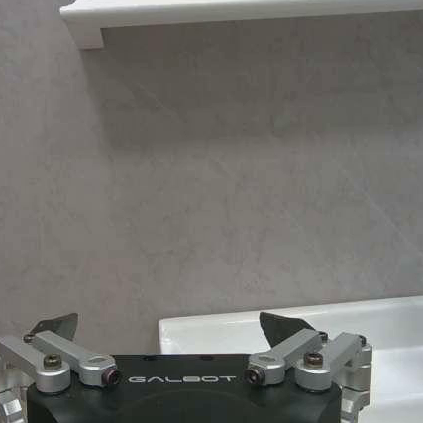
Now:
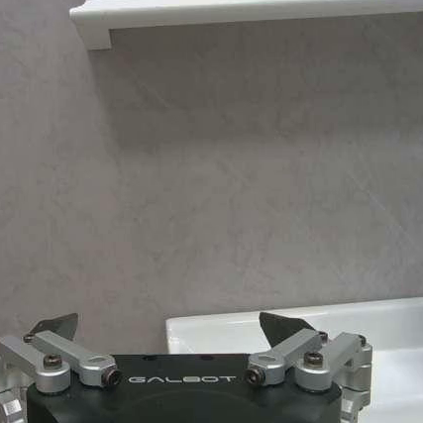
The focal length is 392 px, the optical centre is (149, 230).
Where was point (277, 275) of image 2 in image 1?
[272, 276]
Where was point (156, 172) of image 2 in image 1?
[149, 173]
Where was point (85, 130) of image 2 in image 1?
[78, 130]
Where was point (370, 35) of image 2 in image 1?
[363, 34]
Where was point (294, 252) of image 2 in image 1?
[289, 252]
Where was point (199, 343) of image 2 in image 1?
[193, 343]
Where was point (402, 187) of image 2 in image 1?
[396, 187]
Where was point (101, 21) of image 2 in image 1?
[93, 19]
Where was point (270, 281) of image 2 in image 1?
[265, 282]
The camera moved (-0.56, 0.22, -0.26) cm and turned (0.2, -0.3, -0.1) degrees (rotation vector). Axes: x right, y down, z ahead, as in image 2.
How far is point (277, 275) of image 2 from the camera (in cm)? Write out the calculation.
Match in image 1: (272, 276)
Lens distortion: small
With the camera's turn undone = (272, 276) rotated by (-0.2, 0.3, 0.1) degrees = (274, 278)
Parallax in x = 274 − 277 = -3 px, too small to triangulate
Depth ≈ 56.0 cm
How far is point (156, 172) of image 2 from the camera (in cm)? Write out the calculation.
Match in image 1: (149, 173)
Lens distortion: small
With the camera's turn undone = (149, 173) rotated by (-0.2, 0.3, 0.1) degrees = (151, 174)
Parallax in x = 151 − 156 = -5 px, too small to triangulate
Depth ≈ 51.6 cm
